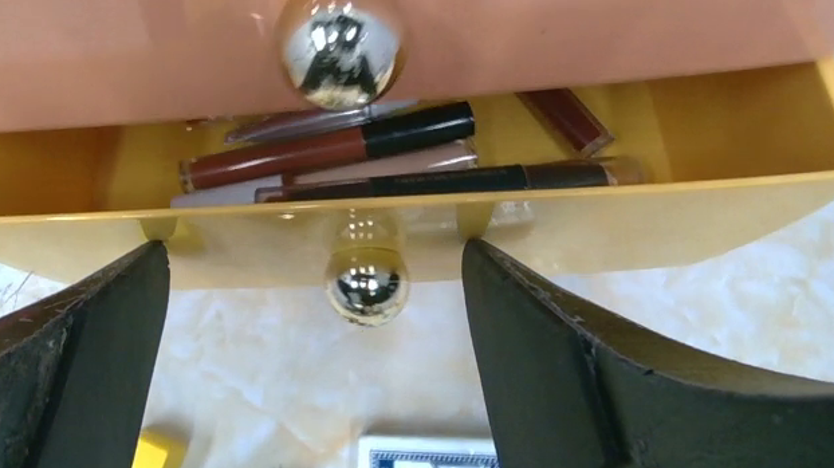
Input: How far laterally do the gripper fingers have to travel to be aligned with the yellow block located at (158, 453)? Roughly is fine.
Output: That's 7 centimeters left.
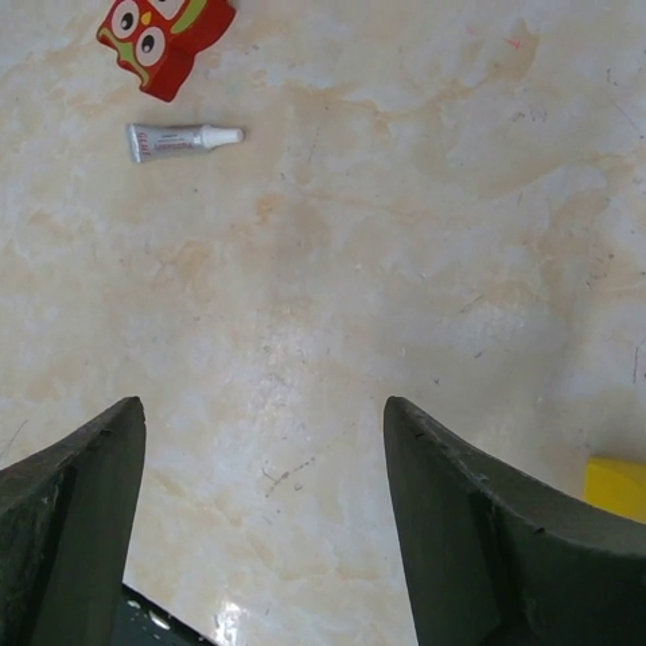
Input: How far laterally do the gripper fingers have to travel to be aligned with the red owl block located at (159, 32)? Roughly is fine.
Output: That's 5 centimeters left.
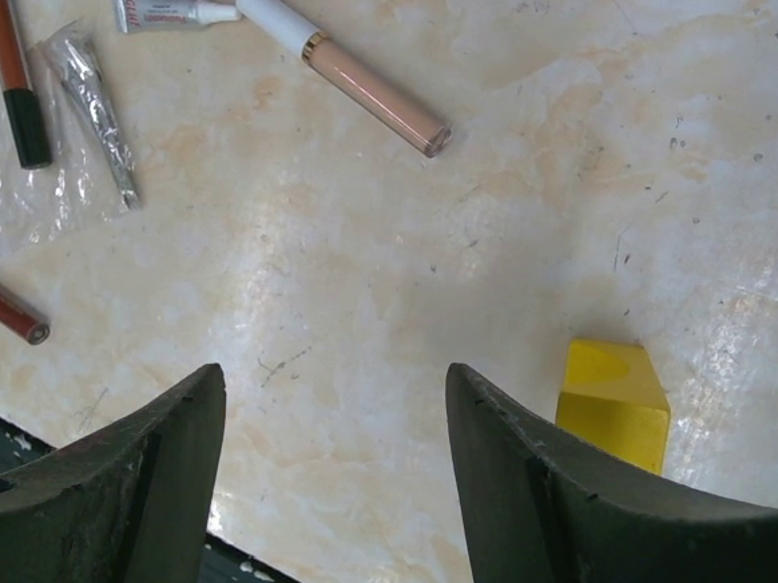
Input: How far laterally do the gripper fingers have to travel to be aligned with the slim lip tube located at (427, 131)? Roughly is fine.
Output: That's 3 centimeters right.
